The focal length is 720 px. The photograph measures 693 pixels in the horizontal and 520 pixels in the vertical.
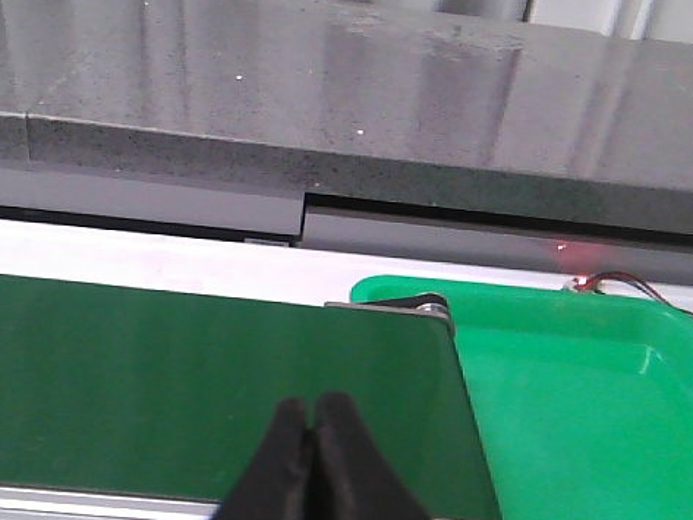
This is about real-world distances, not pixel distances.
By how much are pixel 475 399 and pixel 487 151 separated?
23.5 centimetres

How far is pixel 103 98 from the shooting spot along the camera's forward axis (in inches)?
23.83

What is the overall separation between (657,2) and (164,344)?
3.537ft

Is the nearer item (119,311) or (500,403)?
(119,311)

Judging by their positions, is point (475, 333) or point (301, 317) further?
point (475, 333)

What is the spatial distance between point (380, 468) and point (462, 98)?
2.305ft

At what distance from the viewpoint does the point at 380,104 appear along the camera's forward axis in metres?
0.701

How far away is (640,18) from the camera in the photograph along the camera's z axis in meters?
1.165

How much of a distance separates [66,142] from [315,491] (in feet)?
1.745

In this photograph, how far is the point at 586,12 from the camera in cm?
117.0

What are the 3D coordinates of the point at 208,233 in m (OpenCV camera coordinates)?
(-0.120, -0.023, 0.622)

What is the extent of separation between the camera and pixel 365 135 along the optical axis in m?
0.619

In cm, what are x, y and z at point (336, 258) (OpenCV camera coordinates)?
(-0.9, -0.1, 62.1)

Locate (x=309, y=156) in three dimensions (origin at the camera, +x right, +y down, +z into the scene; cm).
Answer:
(-3.0, -8.4, 57.8)

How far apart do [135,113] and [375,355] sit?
1.042 ft

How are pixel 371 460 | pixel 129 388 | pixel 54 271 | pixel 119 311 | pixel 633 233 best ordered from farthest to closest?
1. pixel 633 233
2. pixel 54 271
3. pixel 119 311
4. pixel 129 388
5. pixel 371 460

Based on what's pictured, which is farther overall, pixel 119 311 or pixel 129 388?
pixel 119 311

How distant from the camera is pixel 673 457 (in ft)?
1.525

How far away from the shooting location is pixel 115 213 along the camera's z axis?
605mm

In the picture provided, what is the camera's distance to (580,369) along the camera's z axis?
21.11 inches

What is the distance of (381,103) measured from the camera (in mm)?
702

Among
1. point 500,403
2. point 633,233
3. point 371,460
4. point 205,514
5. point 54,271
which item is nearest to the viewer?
point 371,460

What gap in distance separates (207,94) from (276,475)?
0.608 metres
